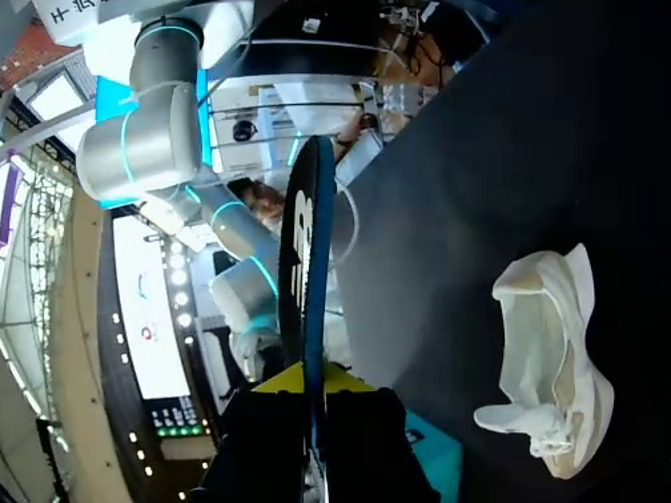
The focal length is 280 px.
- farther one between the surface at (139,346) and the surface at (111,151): The surface at (139,346).
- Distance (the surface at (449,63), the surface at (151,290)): 6.844 m.
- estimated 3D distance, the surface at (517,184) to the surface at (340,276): 0.788 m.
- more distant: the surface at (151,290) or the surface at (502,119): The surface at (151,290).
